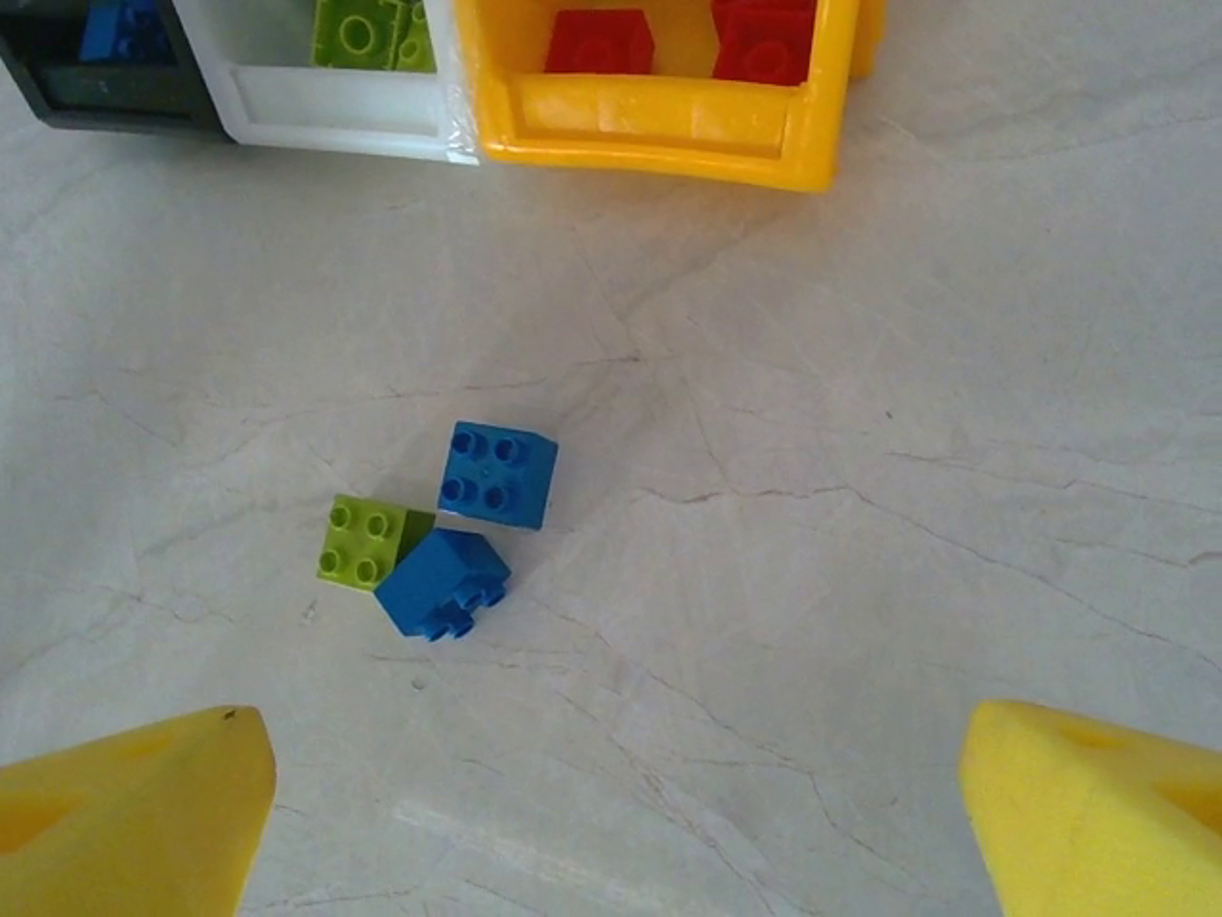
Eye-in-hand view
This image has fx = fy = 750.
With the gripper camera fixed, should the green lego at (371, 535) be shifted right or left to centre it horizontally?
right

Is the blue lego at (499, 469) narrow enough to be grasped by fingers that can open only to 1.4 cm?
no

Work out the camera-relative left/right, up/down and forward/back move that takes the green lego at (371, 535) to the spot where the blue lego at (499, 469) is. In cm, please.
right: 4.5 cm, up: 2.3 cm and back: 0.8 cm

